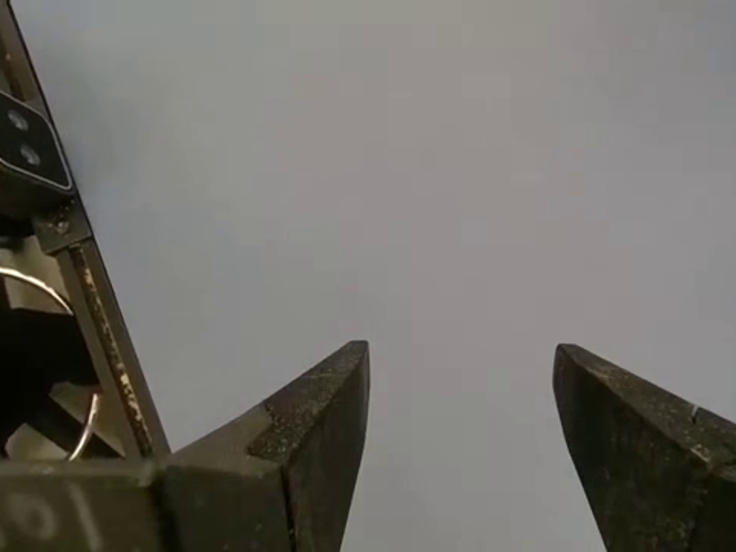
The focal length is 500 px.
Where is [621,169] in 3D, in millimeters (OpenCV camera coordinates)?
(125, -53, 233)

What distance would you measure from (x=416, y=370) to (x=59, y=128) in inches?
8.31

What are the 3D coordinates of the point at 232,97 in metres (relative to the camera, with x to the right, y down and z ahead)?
(-0.067, -0.089, 0.256)

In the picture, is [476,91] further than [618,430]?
Yes

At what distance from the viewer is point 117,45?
0.263 meters

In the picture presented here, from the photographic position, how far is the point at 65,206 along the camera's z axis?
254mm

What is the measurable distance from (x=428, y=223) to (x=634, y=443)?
0.172 metres

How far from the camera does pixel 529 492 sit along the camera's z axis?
0.696 ft

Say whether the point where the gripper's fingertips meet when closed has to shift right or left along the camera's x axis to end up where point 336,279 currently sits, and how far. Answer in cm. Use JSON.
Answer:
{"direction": "left", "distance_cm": 3.5}

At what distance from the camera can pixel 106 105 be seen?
25.7 cm

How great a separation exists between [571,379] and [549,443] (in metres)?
0.142

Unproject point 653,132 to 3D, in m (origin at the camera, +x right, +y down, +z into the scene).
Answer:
(0.143, -0.072, 0.235)

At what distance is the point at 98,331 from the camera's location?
0.249 metres

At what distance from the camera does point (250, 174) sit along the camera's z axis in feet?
0.807

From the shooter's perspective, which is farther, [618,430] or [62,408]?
[62,408]

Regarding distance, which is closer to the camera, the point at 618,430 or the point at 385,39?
the point at 618,430

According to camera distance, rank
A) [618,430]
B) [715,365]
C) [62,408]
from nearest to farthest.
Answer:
[618,430] → [715,365] → [62,408]

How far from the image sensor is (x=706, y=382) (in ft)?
0.714

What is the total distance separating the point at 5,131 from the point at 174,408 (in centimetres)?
13.4

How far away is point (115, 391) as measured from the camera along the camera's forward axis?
243 millimetres

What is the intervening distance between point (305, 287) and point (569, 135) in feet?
0.488

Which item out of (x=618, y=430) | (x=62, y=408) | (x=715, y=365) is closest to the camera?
(x=618, y=430)

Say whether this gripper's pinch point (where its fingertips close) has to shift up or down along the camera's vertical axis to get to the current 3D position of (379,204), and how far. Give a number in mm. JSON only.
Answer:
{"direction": "up", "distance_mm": 53}

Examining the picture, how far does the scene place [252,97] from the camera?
25.6cm

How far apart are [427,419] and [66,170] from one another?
207 millimetres

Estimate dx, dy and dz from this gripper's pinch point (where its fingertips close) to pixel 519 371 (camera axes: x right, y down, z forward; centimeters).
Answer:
(4.8, 2.5, 11.4)

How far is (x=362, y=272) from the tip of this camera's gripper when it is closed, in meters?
0.129
